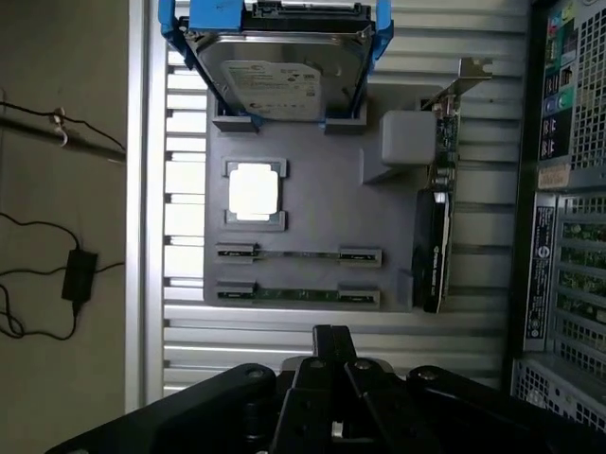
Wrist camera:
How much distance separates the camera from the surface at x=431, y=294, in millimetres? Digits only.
272
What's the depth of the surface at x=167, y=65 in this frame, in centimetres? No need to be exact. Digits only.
35
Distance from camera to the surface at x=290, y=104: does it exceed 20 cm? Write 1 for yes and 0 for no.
1
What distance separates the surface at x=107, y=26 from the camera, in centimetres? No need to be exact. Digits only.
117
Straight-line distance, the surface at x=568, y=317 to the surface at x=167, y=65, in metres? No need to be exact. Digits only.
0.42
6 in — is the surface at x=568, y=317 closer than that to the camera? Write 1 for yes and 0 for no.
0
